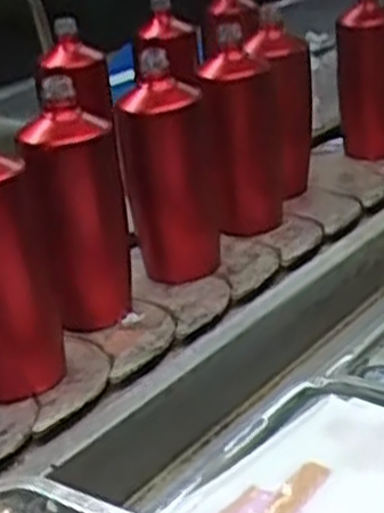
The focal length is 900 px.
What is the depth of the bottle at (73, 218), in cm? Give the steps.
Edges: (49, 75), (113, 326)
Physical size ≈ 22.0 cm
Size in the image = sqrt((113 - 49)^2 + (326 - 75)^2) = 259 px
Distance = focal length * physical size / size in the image = 900 * 22.0 / 259 = 76.4 cm
